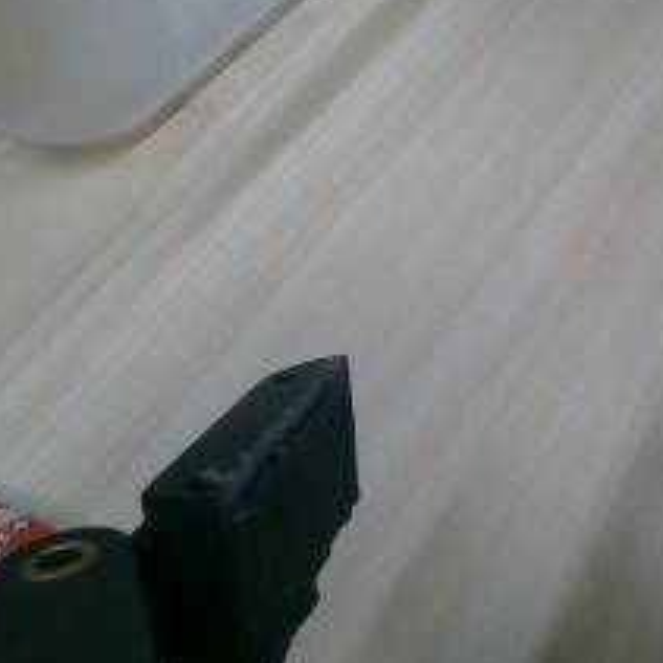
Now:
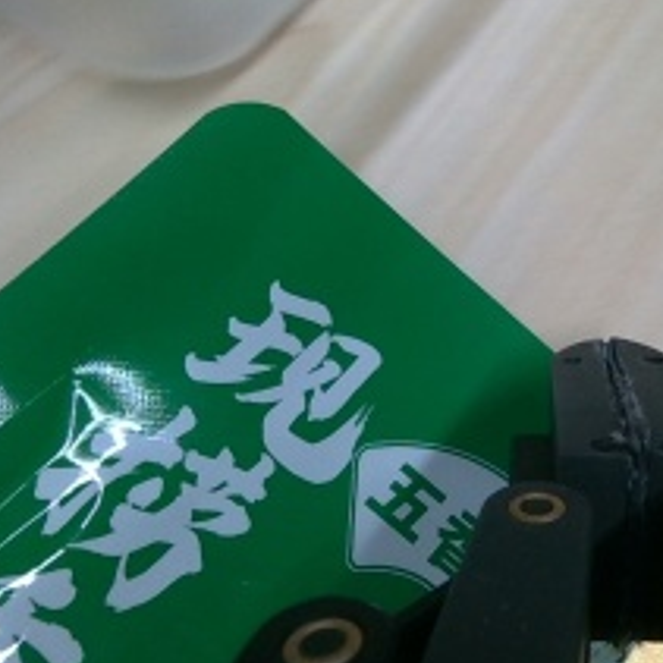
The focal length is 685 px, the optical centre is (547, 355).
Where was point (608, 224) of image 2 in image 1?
[429, 229]
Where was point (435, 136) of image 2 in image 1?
[294, 173]
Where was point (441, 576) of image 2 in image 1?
hidden
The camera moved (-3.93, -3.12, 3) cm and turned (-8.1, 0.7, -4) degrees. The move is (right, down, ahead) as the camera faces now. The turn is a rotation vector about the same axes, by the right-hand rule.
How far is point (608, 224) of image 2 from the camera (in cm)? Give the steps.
In image 1: (429, 229)
Lens distortion: small
With the camera's turn undone = (429, 229) rotated by (8.1, -0.7, 4) degrees = (429, 116)
Parallax in x = 429 − 608 = -179 px
Pixels from centre = 429 − 547 = -118 px
Depth = (focal length × move right − pixels from centre × move ahead) ÷ parallax = (685 × (-3.93) − (-118) × 3) ÷ (-179) = (-2692.05 − (-354)) ÷ (-179) = -2338.05 ÷ (-179) = 13.1 cm
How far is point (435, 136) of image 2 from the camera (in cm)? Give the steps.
In image 1: (294, 173)
Lens distortion: small
With the camera's turn undone = (294, 173) rotated by (8.1, -0.7, 4) degrees = (289, 44)
Parallax in x = 289 − 435 = -146 px
Pixels from centre = 289 − 547 = -258 px
Depth = (focal length × move right − pixels from centre × move ahead) ÷ parallax = (685 × (-3.93) − (-258) × 3) ÷ (-146) = (-2692.05 − (-774)) ÷ (-146) = -1918.05 ÷ (-146) = 13.1 cm
